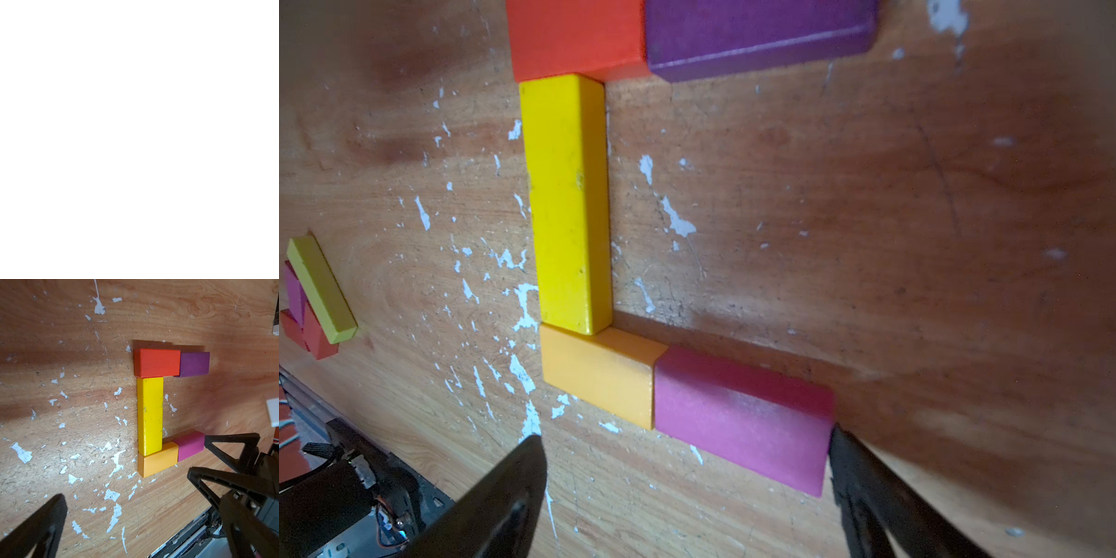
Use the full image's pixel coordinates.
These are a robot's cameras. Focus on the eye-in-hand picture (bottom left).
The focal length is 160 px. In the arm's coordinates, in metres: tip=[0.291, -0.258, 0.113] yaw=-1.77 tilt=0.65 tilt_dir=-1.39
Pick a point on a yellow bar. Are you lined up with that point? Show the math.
Yellow bar: at (149, 414)
Going straight down, the gripper lands at: (91, 444)
Gap right in the picture ≈ 0.067 m
Gap up in the picture ≈ 0.024 m
Picture right, in the arm's axes = (cos(yaw), sin(yaw)) = (cos(-1.77), sin(-1.77)) = (-0.198, -0.980)
Picture up, in the arm's axes = (-sin(yaw), cos(yaw)) = (0.980, -0.198)
Move = gap right × picture right + gap up × picture up = 0.067 × (-0.198, -0.980) + 0.024 × (0.980, -0.198) = (0.010, -0.070) m
Goal = tip + move = (0.291, -0.258) + (0.010, -0.070) = (0.301, -0.328) m
Distance to move = √(0.010² + (-0.070)²) = 0.071 m
Lined up (within 0.02 m)? 0.071 ≥ 0.02, so no
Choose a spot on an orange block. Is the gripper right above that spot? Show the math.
Orange block: at (158, 462)
Going straight down, the gripper lands at: (91, 444)
Gap right in the picture ≈ 0.083 m
Gap up in the picture ≈ -0.040 m
Picture right, in the arm's axes = (cos(yaw), sin(yaw)) = (cos(-1.77), sin(-1.77)) = (-0.198, -0.980)
Picture up, in the arm's axes = (-sin(yaw), cos(yaw)) = (0.980, -0.198)
Move = gap right × picture right + gap up × picture up = 0.083 × (-0.198, -0.980) + (-0.040) × (0.980, -0.198) = (-0.056, -0.073) m
Goal = tip + move = (0.291, -0.258) + (-0.056, -0.073) = (0.235, -0.331) m
Distance to move = √((-0.056)² + (-0.073)²) = 0.092 m
Lined up (within 0.02 m)? 0.092 ≥ 0.02, so no
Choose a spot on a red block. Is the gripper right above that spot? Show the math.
Red block: at (157, 362)
Going straight down, the gripper lands at: (91, 444)
Gap right in the picture ≈ 0.076 m
Gap up in the picture ≈ 0.081 m
Picture right, in the arm's axes = (cos(yaw), sin(yaw)) = (cos(-1.77), sin(-1.77)) = (-0.198, -0.980)
Picture up, in the arm's axes = (-sin(yaw), cos(yaw)) = (0.980, -0.198)
Move = gap right × picture right + gap up × picture up = 0.076 × (-0.198, -0.980) + 0.081 × (0.980, -0.198) = (0.064, -0.091) m
Goal = tip + move = (0.291, -0.258) + (0.064, -0.091) = (0.355, -0.349) m
Distance to move = √(0.064² + (-0.091)²) = 0.111 m
Lined up (within 0.02 m)? 0.111 ≥ 0.02, so no
